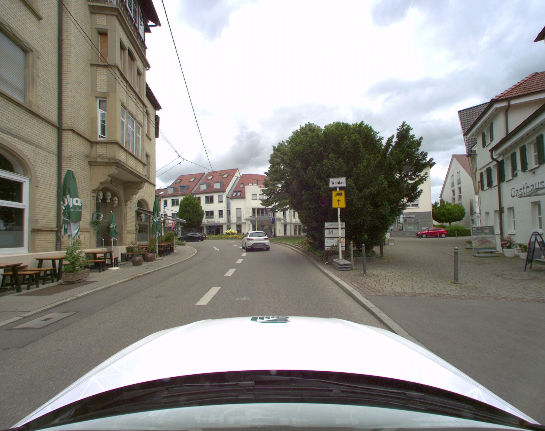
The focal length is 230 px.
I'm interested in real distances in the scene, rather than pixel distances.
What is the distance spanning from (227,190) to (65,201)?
144ft

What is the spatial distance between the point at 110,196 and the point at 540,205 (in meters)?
19.1

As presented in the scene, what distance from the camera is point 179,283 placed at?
267 inches

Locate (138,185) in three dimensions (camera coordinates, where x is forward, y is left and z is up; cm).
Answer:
(1291, 742, 163)

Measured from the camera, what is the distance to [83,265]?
278 inches

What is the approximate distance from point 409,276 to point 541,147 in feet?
27.8

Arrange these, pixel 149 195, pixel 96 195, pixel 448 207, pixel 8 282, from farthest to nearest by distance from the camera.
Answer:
pixel 448 207
pixel 149 195
pixel 96 195
pixel 8 282

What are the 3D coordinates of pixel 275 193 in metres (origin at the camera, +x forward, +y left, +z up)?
(26.76, -0.31, 2.44)

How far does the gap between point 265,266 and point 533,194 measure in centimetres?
1072

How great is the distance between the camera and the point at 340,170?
10.7 meters

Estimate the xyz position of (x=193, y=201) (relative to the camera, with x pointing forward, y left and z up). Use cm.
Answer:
(4515, 1536, 264)

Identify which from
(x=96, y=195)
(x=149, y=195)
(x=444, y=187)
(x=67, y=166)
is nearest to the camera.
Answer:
(x=67, y=166)

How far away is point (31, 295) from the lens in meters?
5.56

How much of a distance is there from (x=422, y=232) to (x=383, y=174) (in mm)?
28105

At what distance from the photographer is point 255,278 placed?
7.42 m

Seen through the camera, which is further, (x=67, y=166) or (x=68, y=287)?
(x=67, y=166)

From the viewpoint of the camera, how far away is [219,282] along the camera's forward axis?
6.96 meters

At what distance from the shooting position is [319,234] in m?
10.7

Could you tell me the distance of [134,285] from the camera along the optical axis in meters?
6.75

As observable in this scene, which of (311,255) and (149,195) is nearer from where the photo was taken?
(311,255)

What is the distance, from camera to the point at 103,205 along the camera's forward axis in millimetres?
12275

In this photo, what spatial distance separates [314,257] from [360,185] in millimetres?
3636

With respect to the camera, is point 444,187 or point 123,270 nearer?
point 123,270
